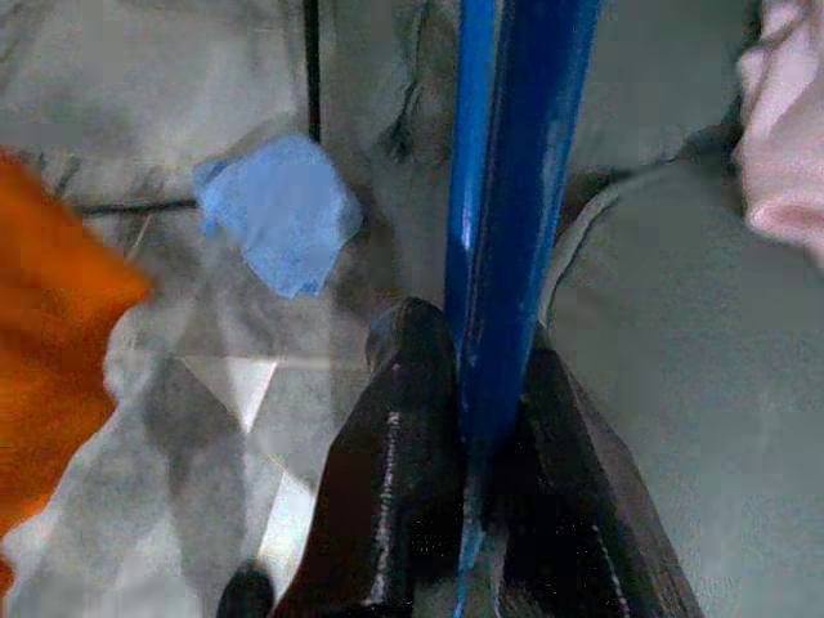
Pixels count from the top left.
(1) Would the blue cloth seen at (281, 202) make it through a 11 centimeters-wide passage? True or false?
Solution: false
